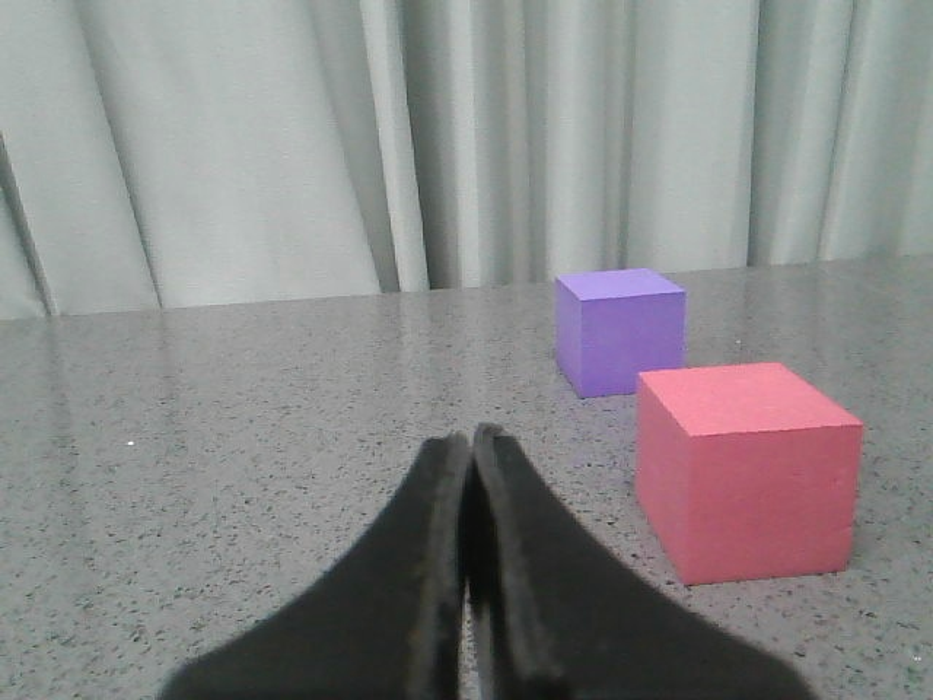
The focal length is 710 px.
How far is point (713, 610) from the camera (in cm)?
24.2
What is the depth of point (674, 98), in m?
0.644
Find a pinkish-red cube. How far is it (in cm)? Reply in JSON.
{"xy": [747, 473], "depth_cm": 24.2}
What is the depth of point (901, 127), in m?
0.678
